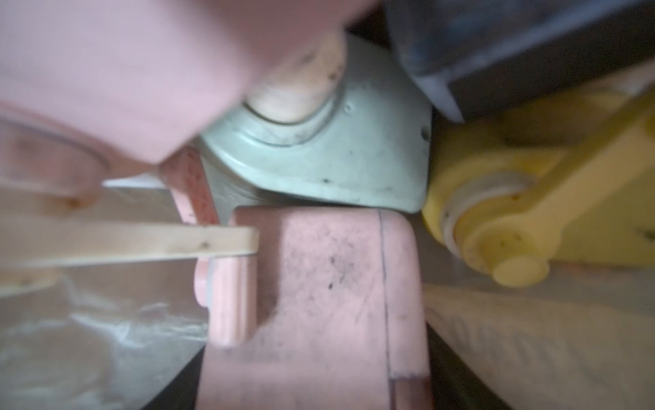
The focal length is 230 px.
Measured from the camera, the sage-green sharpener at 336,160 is 7.2 cm away.
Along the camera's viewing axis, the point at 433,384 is 6.7 cm out.
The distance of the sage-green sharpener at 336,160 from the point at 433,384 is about 6.8 cm.
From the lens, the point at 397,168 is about 7.7 cm away.
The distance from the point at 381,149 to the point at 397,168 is 0.8 cm.
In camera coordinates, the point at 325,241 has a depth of 6.9 cm.
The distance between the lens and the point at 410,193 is 7.7 cm.
